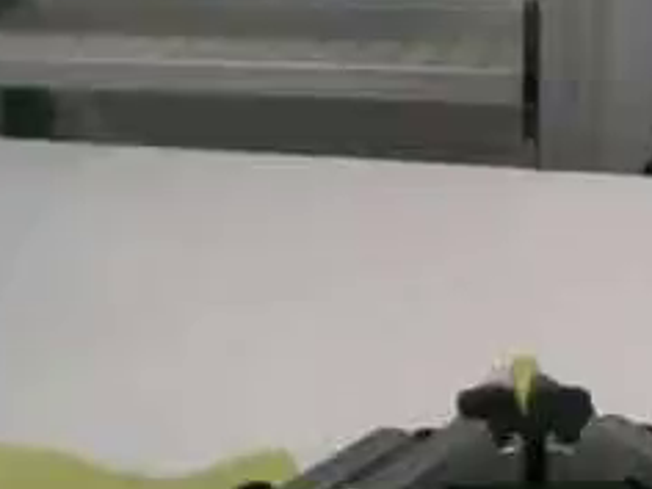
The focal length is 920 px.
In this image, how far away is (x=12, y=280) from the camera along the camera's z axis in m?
0.512

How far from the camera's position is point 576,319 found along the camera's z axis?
1.368ft

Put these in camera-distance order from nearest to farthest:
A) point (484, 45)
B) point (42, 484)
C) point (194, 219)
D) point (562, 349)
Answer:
point (42, 484)
point (562, 349)
point (194, 219)
point (484, 45)

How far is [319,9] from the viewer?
1391 mm

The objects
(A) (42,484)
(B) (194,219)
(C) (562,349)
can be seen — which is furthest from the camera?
(B) (194,219)

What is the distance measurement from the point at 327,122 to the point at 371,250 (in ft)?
3.405

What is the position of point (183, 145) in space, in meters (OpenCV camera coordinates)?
(-0.234, -0.171, 1.634)

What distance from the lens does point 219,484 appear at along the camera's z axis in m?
0.334

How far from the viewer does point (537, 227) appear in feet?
1.670

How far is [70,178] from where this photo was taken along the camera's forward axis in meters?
0.646

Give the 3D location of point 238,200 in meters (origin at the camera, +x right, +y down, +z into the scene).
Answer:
(-0.051, -0.028, 0.586)

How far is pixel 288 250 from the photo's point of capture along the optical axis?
0.512 metres

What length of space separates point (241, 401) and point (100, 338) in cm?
9.3

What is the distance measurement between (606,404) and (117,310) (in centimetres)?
24.0

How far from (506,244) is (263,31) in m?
0.879

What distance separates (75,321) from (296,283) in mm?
104

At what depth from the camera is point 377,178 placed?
59.7 cm

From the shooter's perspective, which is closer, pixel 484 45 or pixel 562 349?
pixel 562 349

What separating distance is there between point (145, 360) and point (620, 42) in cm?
124.2

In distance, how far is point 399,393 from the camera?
379 millimetres

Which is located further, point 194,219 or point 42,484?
point 194,219

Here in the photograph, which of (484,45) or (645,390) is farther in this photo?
(484,45)

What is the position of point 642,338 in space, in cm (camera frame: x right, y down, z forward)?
(14.2, 4.3, 39.5)
